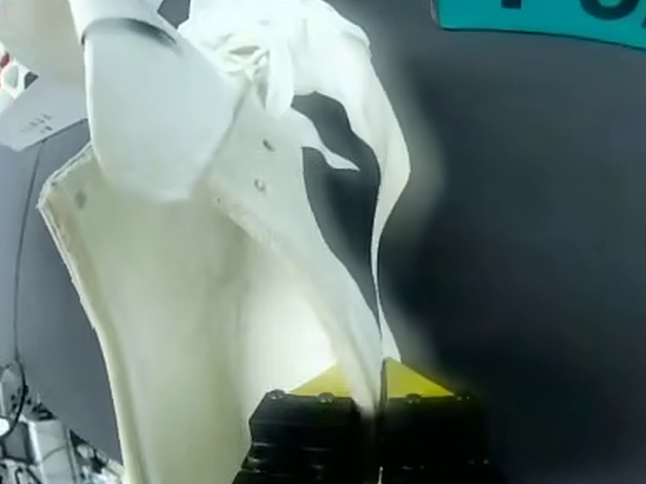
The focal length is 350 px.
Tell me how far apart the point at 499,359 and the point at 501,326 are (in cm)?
2.0

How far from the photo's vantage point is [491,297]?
185mm

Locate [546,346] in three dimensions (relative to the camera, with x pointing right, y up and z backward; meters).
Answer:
(0.127, -0.063, -0.168)

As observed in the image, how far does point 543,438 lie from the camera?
15.7cm

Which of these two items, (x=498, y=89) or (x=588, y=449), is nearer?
(x=588, y=449)

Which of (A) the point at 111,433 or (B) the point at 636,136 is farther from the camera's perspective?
(A) the point at 111,433

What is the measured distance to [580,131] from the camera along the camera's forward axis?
180 mm

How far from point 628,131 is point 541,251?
116 mm

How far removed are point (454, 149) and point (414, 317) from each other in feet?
0.358

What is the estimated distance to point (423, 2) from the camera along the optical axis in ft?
0.781

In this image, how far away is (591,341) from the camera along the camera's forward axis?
6.20 inches

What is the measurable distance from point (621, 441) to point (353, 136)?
279mm

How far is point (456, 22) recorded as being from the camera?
216mm

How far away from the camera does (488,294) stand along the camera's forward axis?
0.186 meters

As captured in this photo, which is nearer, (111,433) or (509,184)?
(509,184)

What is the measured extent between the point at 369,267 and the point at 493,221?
0.267 feet

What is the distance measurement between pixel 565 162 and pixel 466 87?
85 mm

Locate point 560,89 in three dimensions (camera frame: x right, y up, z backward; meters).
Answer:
(0.162, 0.108, -0.188)

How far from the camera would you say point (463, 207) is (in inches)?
7.88

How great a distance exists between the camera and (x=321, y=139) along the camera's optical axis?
0.787ft

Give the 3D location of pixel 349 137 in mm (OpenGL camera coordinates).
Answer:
(17, 72, -235)
